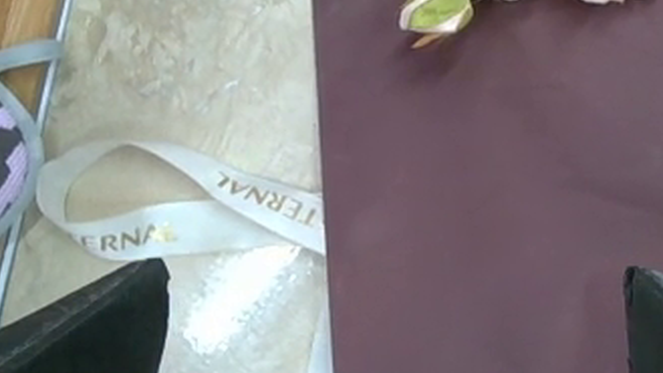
Prompt: The cream ribbon sits on which side of the fingers, left or right?
Response: left

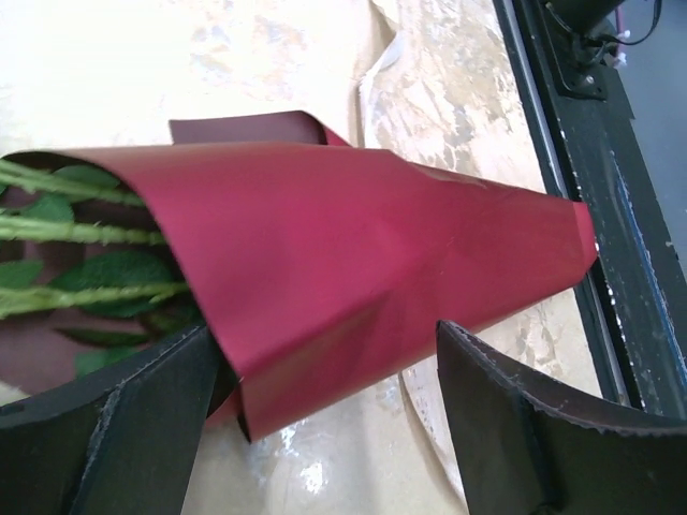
Prompt: The leafy green stem at <41, 297> sits on which side of the fingers, left or right?
Response: left

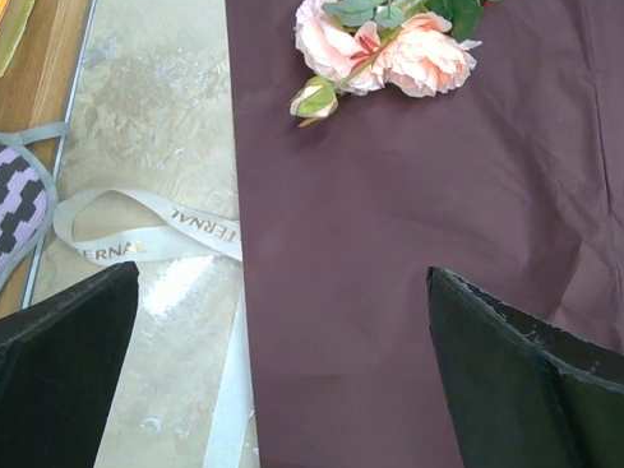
Prompt: The cream ribbon at <193, 234> sits on which side of the fingers, left or right?
Response: left

